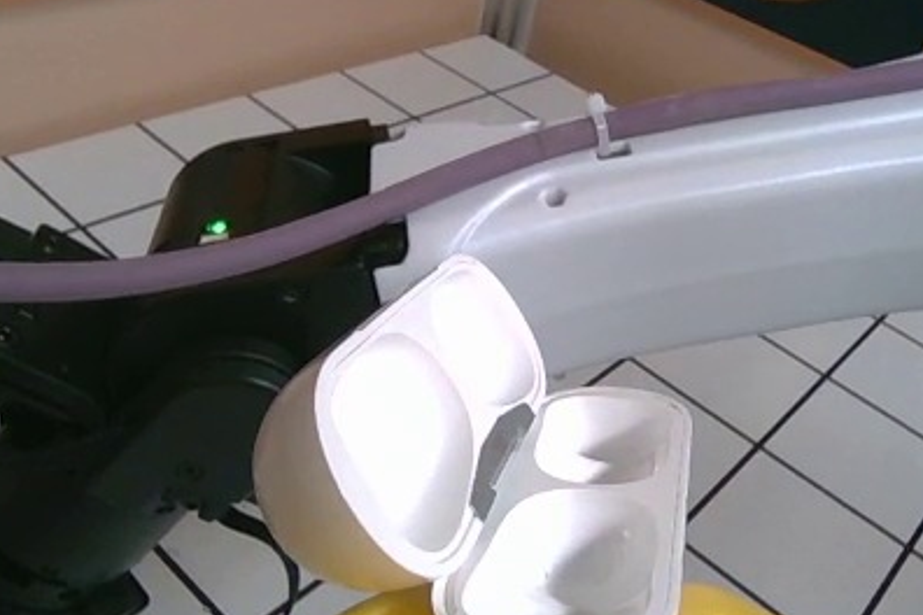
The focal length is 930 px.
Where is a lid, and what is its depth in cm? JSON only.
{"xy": [427, 397], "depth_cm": 9.4}
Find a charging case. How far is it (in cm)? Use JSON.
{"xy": [418, 460], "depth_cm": 8.8}
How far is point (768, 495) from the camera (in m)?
0.53
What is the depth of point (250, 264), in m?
0.19
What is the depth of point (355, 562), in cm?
7.7
